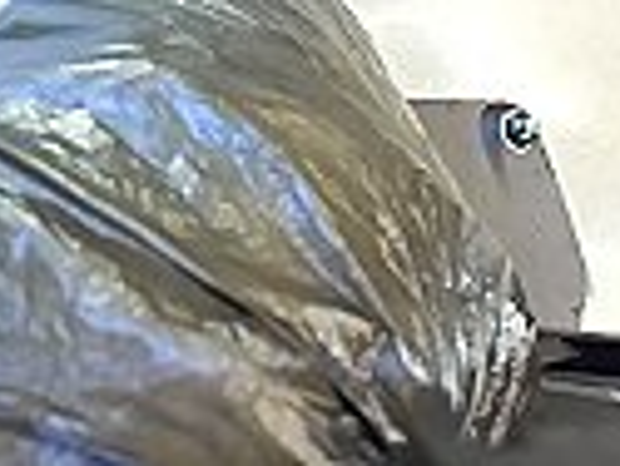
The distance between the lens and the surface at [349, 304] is 125 mm.
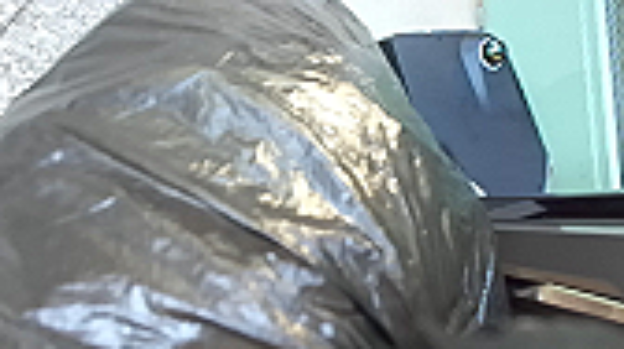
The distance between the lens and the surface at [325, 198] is 118 mm.
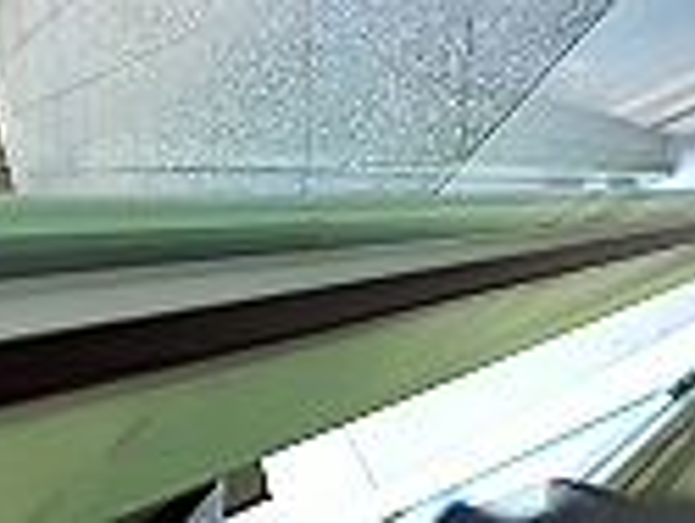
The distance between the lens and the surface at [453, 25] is 1093 mm.
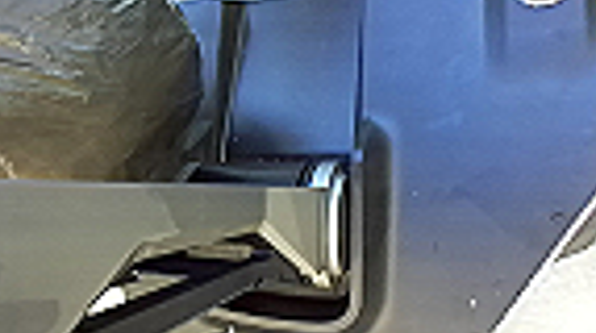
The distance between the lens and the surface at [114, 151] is 319 mm.
